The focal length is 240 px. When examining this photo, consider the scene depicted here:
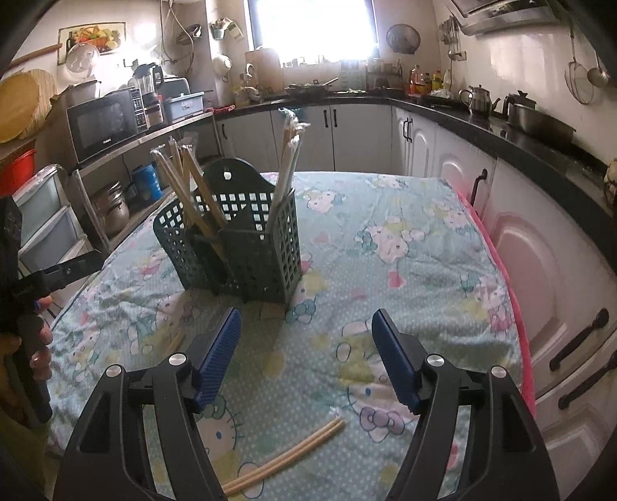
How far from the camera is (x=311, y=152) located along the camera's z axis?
5.130 feet

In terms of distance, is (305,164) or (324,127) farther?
(305,164)

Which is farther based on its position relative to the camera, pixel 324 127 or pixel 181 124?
pixel 324 127

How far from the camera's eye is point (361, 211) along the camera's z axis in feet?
1.424

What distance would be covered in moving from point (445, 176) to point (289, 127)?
62.4 cm

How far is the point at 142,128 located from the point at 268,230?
1195 mm

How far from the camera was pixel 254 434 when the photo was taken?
6.42 inches

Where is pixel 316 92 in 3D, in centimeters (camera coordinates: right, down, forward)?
(7.0, -109.8, 134.3)

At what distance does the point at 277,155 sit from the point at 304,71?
0.885 meters

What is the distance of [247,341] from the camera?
9.68 inches

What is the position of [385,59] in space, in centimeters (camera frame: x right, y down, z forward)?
(65.5, -159.7, 137.1)

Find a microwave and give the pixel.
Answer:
(104, 123)

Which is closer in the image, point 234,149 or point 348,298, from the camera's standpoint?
point 348,298

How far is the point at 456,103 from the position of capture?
75.7 cm

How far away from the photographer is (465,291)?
25.3 centimetres

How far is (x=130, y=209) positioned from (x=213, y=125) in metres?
0.885

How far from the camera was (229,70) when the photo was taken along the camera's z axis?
1548 millimetres

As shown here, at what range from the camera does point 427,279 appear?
28.4 cm
